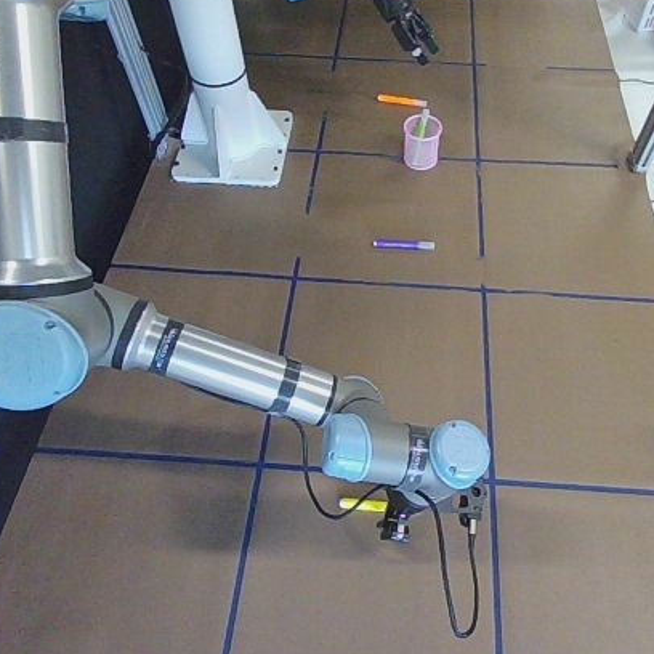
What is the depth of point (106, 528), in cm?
96.4
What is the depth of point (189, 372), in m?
0.762
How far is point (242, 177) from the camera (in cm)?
141.4
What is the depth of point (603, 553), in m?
0.942
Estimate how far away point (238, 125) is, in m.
1.364
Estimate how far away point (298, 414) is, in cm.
80.2
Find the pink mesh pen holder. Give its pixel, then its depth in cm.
(420, 143), 141.1 cm
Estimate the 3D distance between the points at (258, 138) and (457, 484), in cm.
103.0
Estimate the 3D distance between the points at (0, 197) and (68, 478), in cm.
62.7
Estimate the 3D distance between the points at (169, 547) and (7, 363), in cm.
51.0
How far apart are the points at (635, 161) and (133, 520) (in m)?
1.319
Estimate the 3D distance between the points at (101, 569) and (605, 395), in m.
0.910
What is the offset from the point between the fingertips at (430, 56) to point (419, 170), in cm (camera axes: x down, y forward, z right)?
22.3, 13.3, -1.4
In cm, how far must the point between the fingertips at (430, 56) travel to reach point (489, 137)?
29.5
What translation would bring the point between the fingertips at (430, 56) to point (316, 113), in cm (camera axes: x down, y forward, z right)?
4.1, 26.2, -27.7
